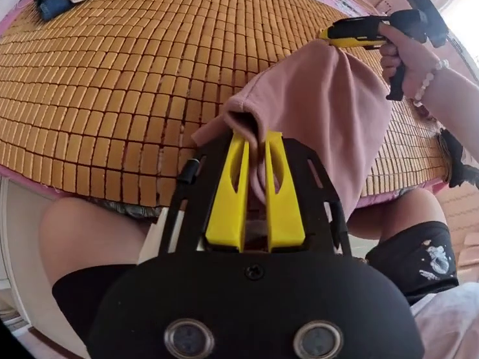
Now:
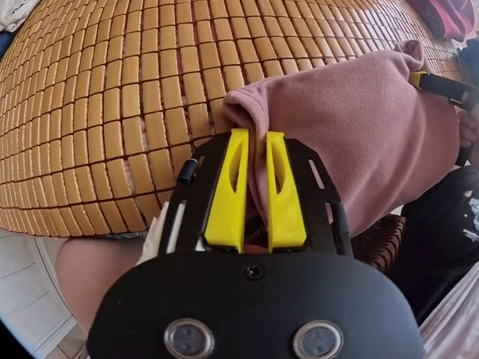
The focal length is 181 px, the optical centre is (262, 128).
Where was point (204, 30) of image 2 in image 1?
[240, 77]
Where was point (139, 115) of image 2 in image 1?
[181, 120]
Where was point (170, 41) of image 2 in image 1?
[215, 77]
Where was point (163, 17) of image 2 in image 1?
[212, 58]
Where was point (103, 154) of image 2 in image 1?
[142, 138]
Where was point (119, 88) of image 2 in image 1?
[171, 96]
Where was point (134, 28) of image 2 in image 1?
[189, 58]
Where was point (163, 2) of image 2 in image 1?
[214, 46]
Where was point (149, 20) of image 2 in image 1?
[201, 57]
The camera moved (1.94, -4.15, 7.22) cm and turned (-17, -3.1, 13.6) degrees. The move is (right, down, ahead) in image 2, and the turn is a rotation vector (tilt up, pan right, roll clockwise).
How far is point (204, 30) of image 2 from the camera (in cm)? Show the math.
Match in image 1: (240, 77)
Lens distortion: too large to triangulate
Depth ~ 20.3 cm
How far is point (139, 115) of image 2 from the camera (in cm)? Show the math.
Match in image 1: (181, 120)
Lens distortion: too large to triangulate
Depth ~ 16.3 cm
